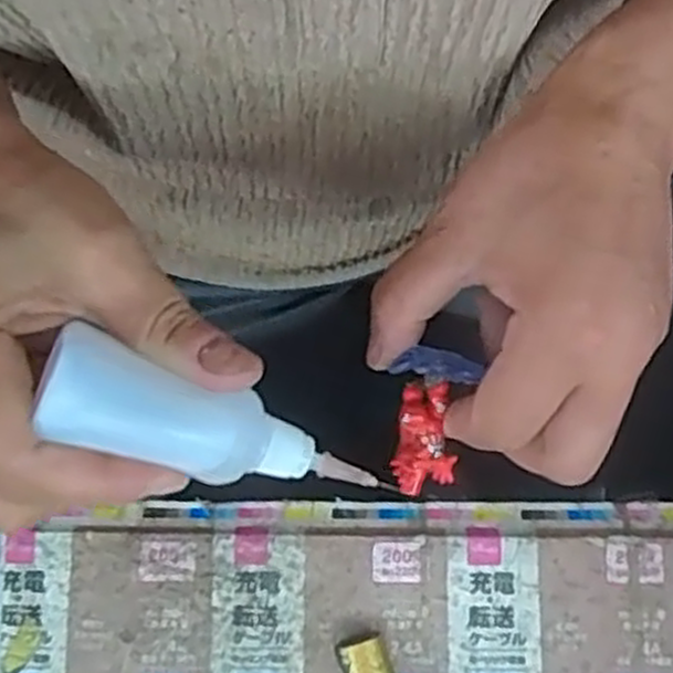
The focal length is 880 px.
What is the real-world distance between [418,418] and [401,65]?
0.124m

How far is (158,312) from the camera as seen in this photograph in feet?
0.808

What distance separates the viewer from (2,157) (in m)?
0.264

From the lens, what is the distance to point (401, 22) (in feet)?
0.934

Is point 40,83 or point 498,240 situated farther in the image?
point 40,83

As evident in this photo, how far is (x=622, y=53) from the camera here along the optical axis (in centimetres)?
27.9

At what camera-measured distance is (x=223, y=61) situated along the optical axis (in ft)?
1.016

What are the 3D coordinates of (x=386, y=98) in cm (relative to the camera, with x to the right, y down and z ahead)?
(1.9, -9.0, 33.2)

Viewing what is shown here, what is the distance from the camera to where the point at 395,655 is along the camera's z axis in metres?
0.353

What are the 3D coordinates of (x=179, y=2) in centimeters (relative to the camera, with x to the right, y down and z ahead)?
(-4.8, -10.2, 27.0)

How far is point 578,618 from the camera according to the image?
1.163ft

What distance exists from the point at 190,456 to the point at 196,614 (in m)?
0.142

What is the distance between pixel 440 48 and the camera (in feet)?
0.969

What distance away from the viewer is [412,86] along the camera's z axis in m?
0.321

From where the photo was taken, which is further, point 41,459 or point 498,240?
point 498,240

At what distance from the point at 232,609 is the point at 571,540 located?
14.3cm

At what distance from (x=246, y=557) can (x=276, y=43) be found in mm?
201

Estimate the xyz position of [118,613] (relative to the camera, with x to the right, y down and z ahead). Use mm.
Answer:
(-89, 113, 355)

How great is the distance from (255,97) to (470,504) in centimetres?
18.8

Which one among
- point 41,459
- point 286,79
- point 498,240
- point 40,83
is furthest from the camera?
point 40,83

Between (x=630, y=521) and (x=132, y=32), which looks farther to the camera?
(x=630, y=521)

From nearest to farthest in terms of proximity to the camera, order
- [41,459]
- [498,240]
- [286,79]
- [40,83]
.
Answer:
[41,459]
[498,240]
[286,79]
[40,83]

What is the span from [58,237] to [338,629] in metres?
0.200
